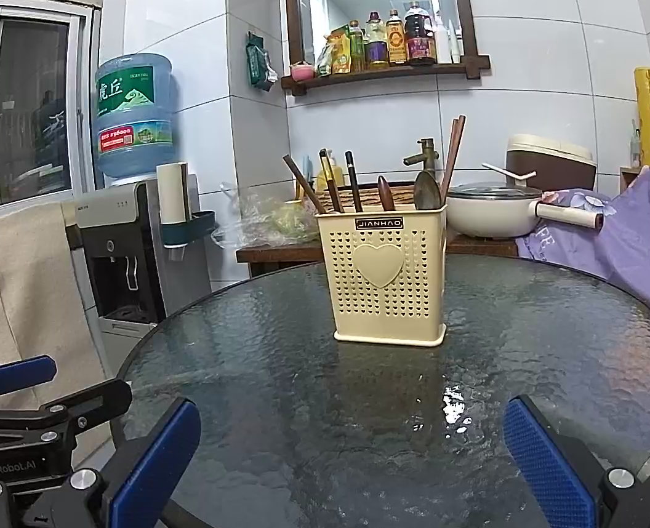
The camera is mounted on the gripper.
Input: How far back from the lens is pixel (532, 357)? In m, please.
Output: 0.36 m.
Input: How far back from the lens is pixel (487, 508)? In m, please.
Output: 0.19 m.
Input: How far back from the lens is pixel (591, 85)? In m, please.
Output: 1.02 m.
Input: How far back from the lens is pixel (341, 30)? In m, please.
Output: 1.21 m.
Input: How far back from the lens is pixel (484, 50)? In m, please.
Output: 1.13 m.
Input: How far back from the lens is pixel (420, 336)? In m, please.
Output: 0.42 m.
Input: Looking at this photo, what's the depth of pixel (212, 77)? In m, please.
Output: 1.08 m.
